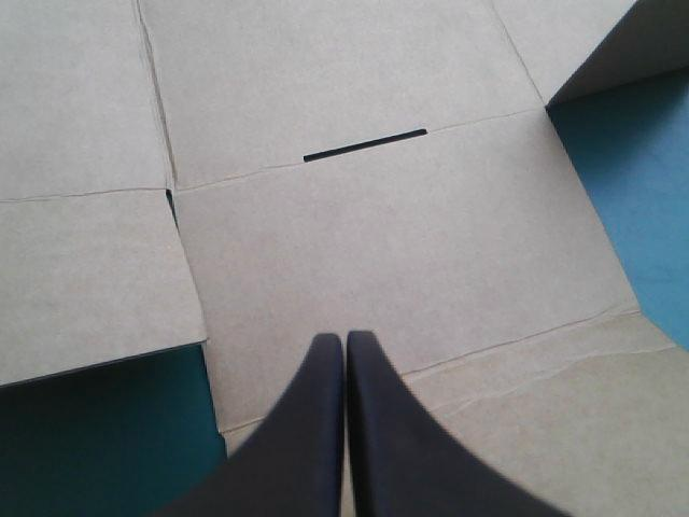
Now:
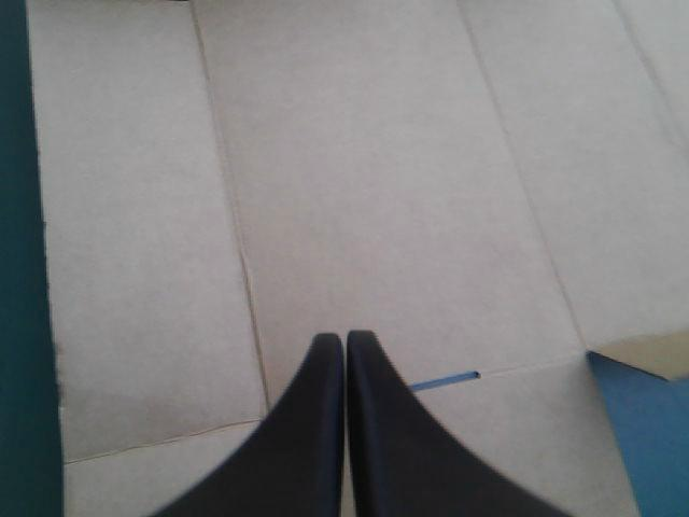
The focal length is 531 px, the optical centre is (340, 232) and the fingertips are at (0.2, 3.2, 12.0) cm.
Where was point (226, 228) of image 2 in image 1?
out of view
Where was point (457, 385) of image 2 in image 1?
[400, 141]
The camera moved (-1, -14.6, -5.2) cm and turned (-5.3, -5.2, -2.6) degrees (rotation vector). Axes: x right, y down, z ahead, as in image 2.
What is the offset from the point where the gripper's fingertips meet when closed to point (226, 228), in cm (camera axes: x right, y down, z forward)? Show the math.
Match in image 1: out of view, so can't triangulate
Estimated depth ≈ 30.8 cm
Right of the camera = (x - centre x) * depth / focal length = (226 - 340) * 30.8 / 531 = -6.6 cm
Down from the camera = (y - centre y) * depth / focal length = (228 - 232) * 30.8 / 531 = -0.2 cm
From the fingertips = (right, down, depth) - fingertips = (-6.6, -0.2, 30.8) - (0.2, 3.2, 12.0) = (-6.8, -3.4, 18.8) cm
If I closed now, would that point be between the fingertips? no
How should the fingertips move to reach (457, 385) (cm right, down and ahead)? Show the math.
Match in image 1: (400, 141)
Lens distortion: small
With the camera's turn undone = (400, 141) rotated by (5.3, 5.2, 2.6) degrees = (457, 92)
Parallax in y = 92 - 385 = -293 px
Pixels from centre = 92 - 232 = -140 px
Depth = (focal length * move down - pixels from centre * move ahead) / parallax = (531 * (-14.6) - (-140) * (-5.2)) / (-293) = (-7752.6 - 728) / (-293) = -8480.6 / (-293) = 28.9 cm
Right of the camera = (x - centre x) * depth / focal length = (457 - 340) * 28.9 / 531 = 6.4 cm
Down from the camera = (y - centre y) * depth / focal length = (385 - 232) * 28.9 / 531 = 8.3 cm
From the fingertips = (right, down, depth) - fingertips = (6.4, 8.3, 28.9) - (0.2, 3.2, 12.0) = (6.2, 5.1, 16.9) cm
If I closed now, would that point be between the fingertips? no
